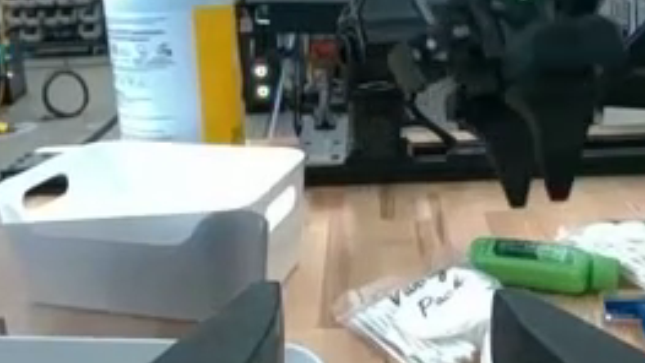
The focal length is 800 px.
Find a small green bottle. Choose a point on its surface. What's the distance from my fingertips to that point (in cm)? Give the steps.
Where the fingertips would meet: pixel (389, 318), depth ≈ 11.0 cm
Small green bottle: pixel (557, 268), depth ≈ 50.4 cm
Forward = object depth - fingertip depth = 50.4 - 11.0 = 39.4 cm
Right of the fingertips ≈ 14.4 cm
Down from the fingertips ≈ 3.8 cm
Distance = sqrt(forward^2 + right^2 + down^2) = sqrt(39.4^2 + 14.4^2 + 3.8^2) = 42.1 cm
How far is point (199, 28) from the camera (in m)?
0.63
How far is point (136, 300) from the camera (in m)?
0.47
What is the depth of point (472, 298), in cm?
47.1
